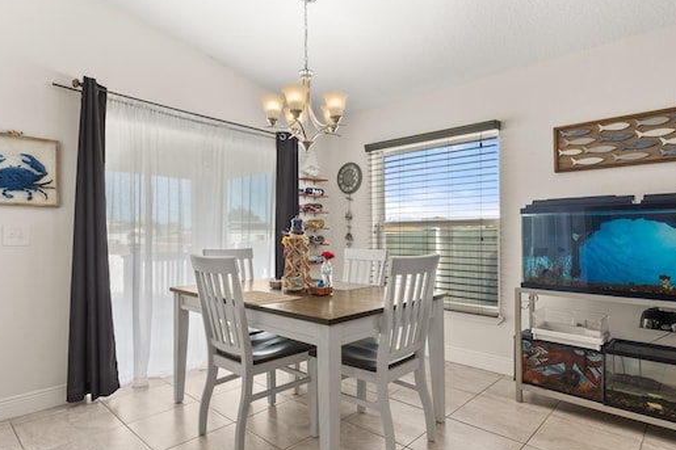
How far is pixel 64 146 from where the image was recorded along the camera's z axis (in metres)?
2.71

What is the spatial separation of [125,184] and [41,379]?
140 cm

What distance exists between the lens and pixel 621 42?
2.66m

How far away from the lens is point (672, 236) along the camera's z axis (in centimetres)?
212

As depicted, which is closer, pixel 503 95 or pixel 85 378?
pixel 85 378

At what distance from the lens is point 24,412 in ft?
8.11

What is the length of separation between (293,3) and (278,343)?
2.19 meters

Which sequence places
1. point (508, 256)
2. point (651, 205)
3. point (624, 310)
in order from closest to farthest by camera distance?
point (651, 205), point (624, 310), point (508, 256)

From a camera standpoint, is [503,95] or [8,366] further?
[503,95]

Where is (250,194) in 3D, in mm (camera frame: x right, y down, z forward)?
(-814, -274, 3738)

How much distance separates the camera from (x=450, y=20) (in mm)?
2684

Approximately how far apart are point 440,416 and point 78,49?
10.9 ft

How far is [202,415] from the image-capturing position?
2181mm

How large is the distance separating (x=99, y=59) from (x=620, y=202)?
3510mm

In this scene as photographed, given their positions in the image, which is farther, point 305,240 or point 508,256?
point 508,256

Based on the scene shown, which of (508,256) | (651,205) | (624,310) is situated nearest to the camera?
(651,205)

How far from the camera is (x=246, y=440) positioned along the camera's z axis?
2150 millimetres

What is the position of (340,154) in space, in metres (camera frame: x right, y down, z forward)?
(0.03, -0.76, 4.38)

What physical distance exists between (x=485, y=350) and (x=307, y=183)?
2.38 metres

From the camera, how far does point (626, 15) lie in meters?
2.44

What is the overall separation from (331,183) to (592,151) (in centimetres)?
246

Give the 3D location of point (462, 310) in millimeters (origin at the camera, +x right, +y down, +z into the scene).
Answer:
(1068, 734, 3395)

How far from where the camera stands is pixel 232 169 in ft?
11.9
